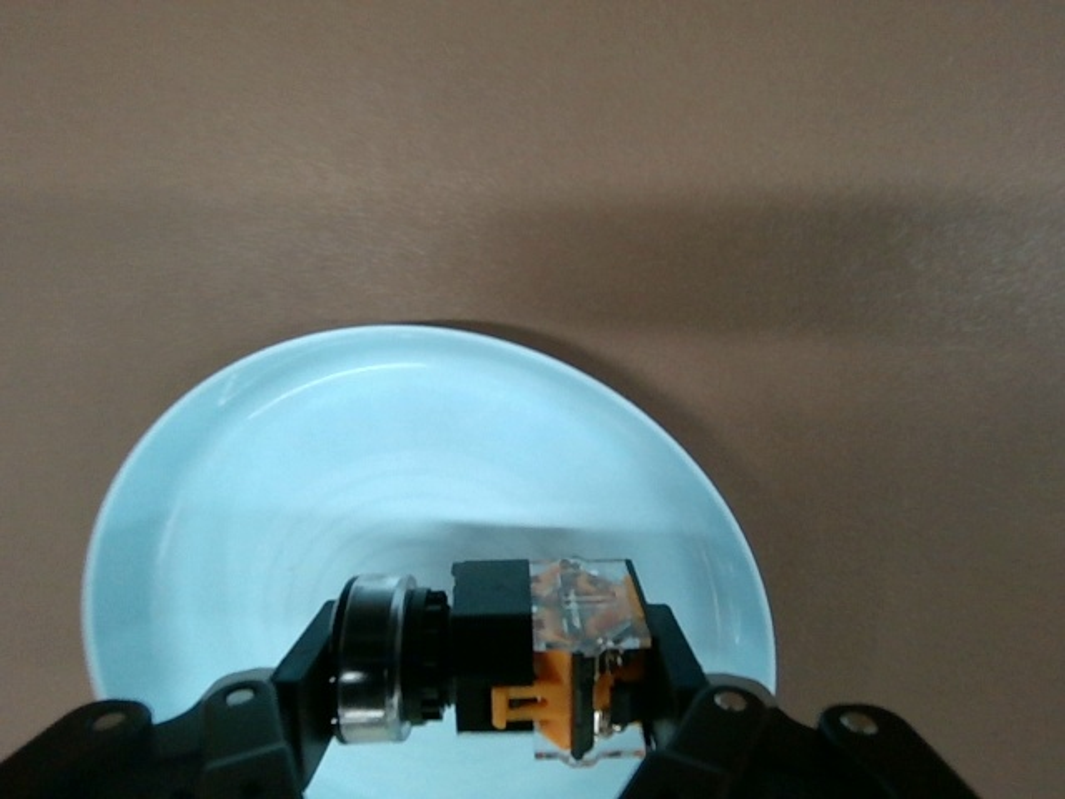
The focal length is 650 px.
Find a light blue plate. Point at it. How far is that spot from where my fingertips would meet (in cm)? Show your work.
Where the fingertips would meet: at (497, 650), depth ≈ 16.4 cm
Light blue plate: at (393, 450), depth ≈ 16.3 cm
Forward = object depth - fingertip depth = 16.3 - 16.4 = -0.1 cm
Right of the fingertips ≈ -2.6 cm
Down from the fingertips ≈ -5.1 cm
Distance = sqrt(forward^2 + right^2 + down^2) = sqrt((-0.1)^2 + (-2.6)^2 + (-5.1)^2) = 5.7 cm
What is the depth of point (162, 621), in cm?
18.0
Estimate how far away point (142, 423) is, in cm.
17.5
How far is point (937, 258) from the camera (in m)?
0.149
